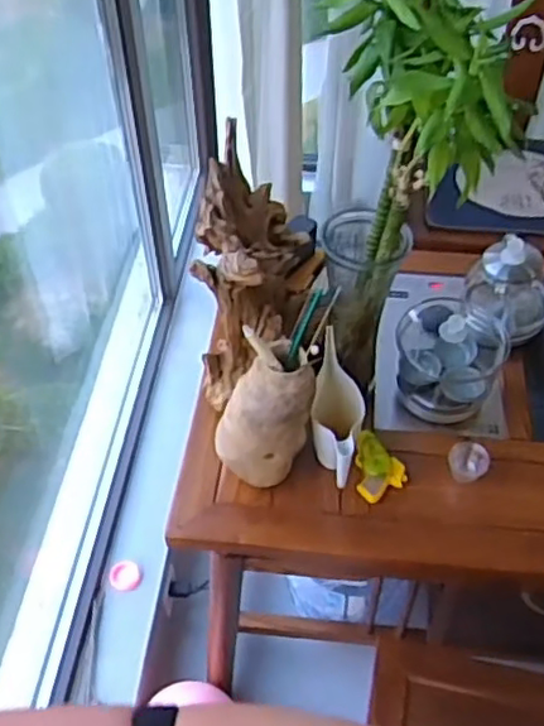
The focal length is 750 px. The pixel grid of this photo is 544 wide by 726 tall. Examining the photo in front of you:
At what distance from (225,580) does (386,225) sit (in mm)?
568

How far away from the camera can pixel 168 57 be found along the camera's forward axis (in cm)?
221.6

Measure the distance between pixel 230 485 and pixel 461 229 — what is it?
3.571 ft

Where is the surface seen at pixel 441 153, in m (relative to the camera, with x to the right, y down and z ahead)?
(0.173, -0.210, 0.795)

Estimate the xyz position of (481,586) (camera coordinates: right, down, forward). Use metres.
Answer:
(0.389, 0.418, 1.367)

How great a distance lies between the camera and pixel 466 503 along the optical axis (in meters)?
1.044

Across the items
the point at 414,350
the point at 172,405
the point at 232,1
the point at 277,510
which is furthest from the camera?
the point at 172,405

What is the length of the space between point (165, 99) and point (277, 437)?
1621mm

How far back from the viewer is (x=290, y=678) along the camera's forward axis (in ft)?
4.973

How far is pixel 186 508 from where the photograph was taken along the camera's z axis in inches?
40.33

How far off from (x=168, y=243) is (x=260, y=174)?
0.386 metres

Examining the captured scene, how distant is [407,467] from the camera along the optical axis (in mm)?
1056

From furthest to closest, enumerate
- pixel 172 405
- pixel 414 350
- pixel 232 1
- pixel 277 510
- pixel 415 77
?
pixel 172 405 > pixel 232 1 > pixel 414 350 > pixel 277 510 > pixel 415 77

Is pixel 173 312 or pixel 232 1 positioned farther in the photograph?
pixel 173 312

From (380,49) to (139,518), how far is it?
3.677 feet

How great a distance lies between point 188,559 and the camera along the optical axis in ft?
5.119

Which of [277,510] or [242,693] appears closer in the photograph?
[277,510]

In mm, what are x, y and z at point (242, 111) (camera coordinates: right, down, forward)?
(-56, -478, 1511)

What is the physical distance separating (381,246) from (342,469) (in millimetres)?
287

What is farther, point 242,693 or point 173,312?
point 173,312

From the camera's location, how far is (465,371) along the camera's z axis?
110.7 cm

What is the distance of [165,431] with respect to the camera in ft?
5.958

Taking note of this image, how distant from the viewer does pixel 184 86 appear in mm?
2238
